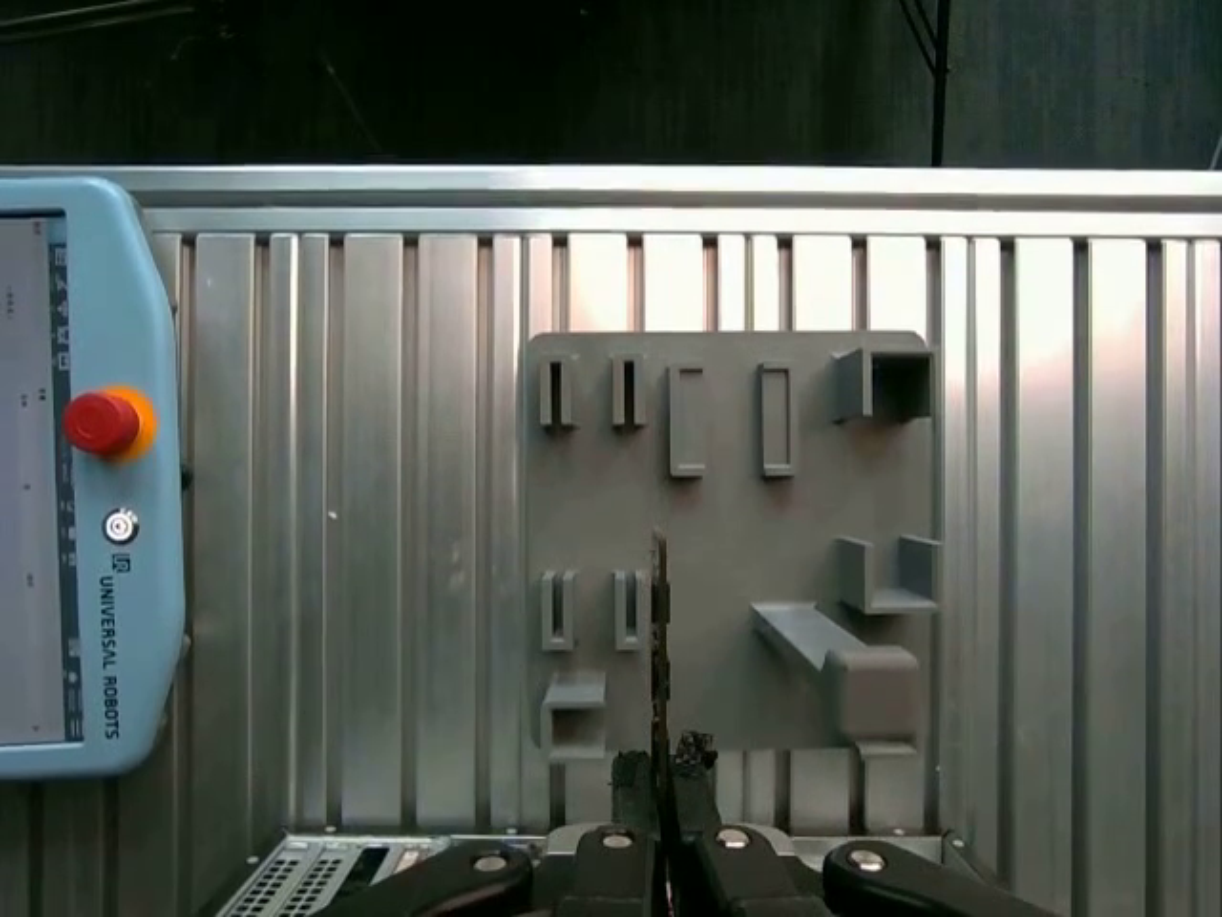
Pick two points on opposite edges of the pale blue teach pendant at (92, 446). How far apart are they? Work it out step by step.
Real size ≈ 28.9 cm
Edge pixels: (92, 178), (92, 774)
Size in pixels = 774 - 178 = 596 px
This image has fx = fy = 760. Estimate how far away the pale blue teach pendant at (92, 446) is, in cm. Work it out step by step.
Depth = focal length × real size / size in pixels = 760 × 28.9 / 596 = 36.9 cm
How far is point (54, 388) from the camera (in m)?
0.365
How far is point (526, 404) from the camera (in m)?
0.393
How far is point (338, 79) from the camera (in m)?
1.164
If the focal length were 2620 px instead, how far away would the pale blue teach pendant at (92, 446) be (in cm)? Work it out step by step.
Depth = focal length × real size / size in pixels = 2620 × 28.9 / 596 = 127.0 cm
